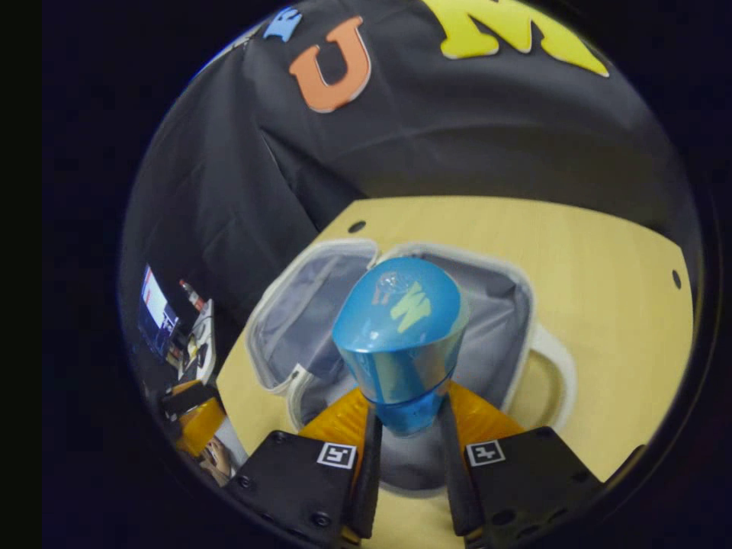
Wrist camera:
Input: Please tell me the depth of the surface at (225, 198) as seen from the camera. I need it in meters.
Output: About 0.599 meters
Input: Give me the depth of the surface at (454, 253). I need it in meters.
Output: About 0.294 meters
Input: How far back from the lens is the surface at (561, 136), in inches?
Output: About 9.8 inches
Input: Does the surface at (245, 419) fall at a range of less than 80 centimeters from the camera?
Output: Yep
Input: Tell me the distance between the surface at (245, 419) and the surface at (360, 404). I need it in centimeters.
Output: About 41.8 centimeters
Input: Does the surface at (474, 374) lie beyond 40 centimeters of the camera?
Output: Nope
